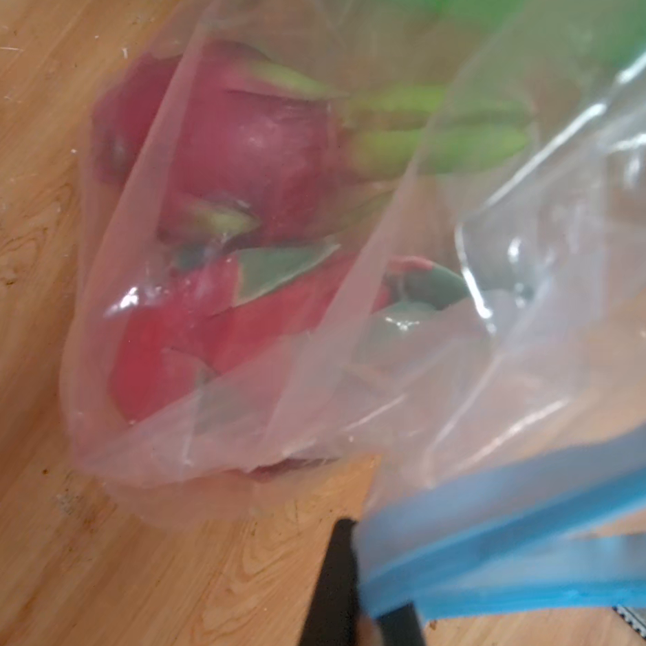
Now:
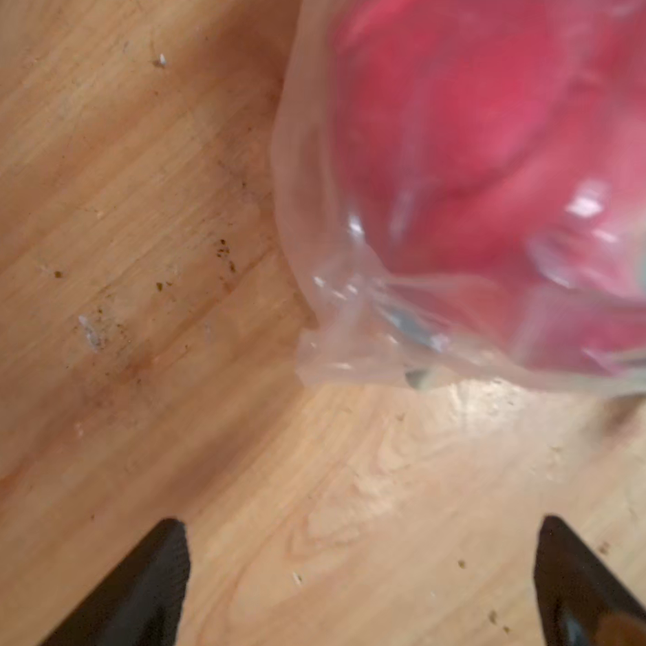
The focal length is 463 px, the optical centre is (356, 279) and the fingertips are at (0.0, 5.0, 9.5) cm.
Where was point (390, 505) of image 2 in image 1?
[256, 602]
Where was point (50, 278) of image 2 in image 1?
[41, 475]
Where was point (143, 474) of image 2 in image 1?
[99, 592]
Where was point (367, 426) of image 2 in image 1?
[231, 543]
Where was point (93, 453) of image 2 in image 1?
[71, 582]
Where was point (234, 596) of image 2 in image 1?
out of view
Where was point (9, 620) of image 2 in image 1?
out of view
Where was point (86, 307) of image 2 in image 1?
[60, 489]
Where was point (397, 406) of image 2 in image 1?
[249, 525]
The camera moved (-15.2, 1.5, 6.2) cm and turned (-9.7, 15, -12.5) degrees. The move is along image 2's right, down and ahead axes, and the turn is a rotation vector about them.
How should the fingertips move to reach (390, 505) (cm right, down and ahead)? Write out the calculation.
Match in image 1: (256, 602)
Lens distortion: small
Corrected for the turn = (256, 602) rotated by (9.7, -15, 12.5) degrees = (73, 484)
Parallax in x = 73 - 390 = -317 px
Pixels from centre = 73 - 356 = -283 px
Depth = (focal length * move right - pixels from centre * move ahead) / parallax = (463 * (-15.2) - (-283) * 6.2) / (-317) = (-7037.6 - (-1754.6)) / (-317) = -5283 / (-317) = 16.7 cm
Right of the camera ≈ 1.2 cm
Down from the camera ≈ 7.7 cm
From the fingertips = (right, down, depth) - fingertips = (1.2, 7.7, 16.7) - (0.0, 5.0, 9.5) = (1.2, 2.7, 7.2) cm
Between the fingers? no
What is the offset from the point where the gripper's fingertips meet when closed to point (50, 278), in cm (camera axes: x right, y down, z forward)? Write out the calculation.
Match in image 1: (41, 475)
Lens distortion: small
Corrected for the turn = (41, 475) rotated by (9.7, -15, 12.5) degrees = (-194, 326)
Parallax in x = -194 - 50 = -244 px
Pixels from centre = -194 - 356 = -550 px
Depth = (focal length * move right - pixels from centre * move ahead) / parallax = (463 * (-15.2) - (-550) * 6.2) / (-244) = (-7037.6 - (-3410)) / (-244) = -3627.6 / (-244) = 14.9 cm
Right of the camera = (x - centre x) * depth / focal length = (50 - 356) * 14.9 / 463 = -9.8 cm
Down from the camera = (y - centre y) * depth / focal length = (278 - 279) * 14.9 / 463 = 0.0 cm
From the fingertips = (right, down, depth) - fingertips = (-9.8, 0.0, 14.9) - (0.0, 5.0, 9.5) = (-9.8, -5.0, 5.4) cm
Between the fingers? no
